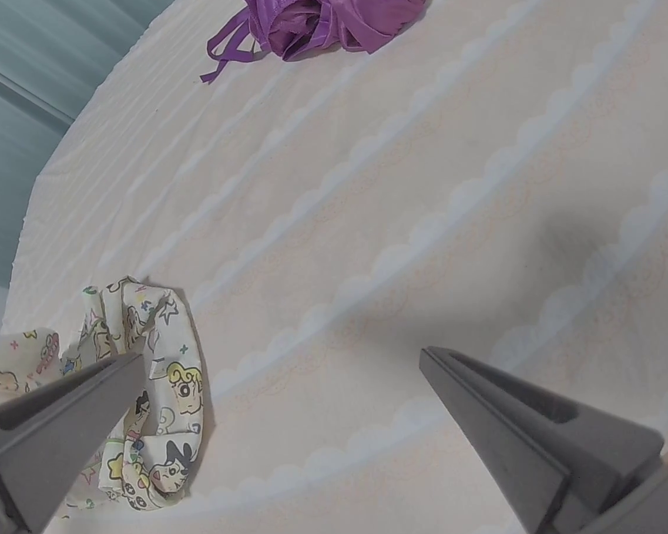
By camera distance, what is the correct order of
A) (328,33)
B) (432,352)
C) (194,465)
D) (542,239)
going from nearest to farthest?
1. (432,352)
2. (542,239)
3. (194,465)
4. (328,33)

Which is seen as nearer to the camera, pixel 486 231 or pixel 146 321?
pixel 486 231

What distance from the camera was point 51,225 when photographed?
0.549 m

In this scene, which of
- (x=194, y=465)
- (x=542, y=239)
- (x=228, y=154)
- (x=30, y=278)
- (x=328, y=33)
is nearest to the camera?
(x=542, y=239)

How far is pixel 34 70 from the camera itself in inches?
29.81

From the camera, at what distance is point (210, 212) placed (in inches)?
10.39

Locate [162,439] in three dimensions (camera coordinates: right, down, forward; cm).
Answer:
(-12.2, 13.7, 19.8)

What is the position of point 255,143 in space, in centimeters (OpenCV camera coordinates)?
(-7.1, -11.4, 26.0)

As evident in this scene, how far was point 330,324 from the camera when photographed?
187 mm

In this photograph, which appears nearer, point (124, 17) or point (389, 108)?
point (389, 108)

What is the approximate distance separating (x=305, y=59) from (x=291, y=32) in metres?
0.031

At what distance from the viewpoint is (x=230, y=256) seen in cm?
23.8

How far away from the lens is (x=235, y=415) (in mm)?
197

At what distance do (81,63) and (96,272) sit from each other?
1.324 m

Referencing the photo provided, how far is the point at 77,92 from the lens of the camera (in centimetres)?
96.0

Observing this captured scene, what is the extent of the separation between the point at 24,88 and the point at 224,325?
5.451ft

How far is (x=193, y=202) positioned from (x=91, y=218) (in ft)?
0.997

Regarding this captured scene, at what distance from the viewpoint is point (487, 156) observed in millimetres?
167

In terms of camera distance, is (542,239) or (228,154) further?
(228,154)

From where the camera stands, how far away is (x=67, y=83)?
900 millimetres

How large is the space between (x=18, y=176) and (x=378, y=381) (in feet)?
6.578

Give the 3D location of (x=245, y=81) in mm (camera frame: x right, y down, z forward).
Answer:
(-98, -214, 301)

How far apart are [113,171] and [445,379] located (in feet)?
1.862
